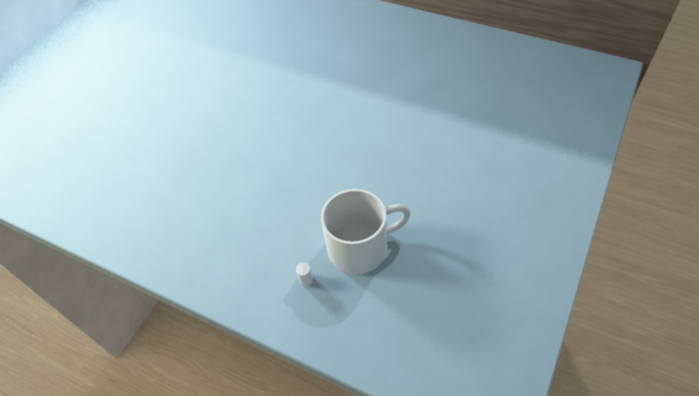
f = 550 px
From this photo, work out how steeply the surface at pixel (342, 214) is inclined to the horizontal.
90°
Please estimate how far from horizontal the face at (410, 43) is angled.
0°
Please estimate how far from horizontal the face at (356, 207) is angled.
90°
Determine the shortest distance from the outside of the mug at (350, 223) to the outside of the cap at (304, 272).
1.3 inches
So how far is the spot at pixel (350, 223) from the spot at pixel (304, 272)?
4.3 inches
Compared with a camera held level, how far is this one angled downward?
54°
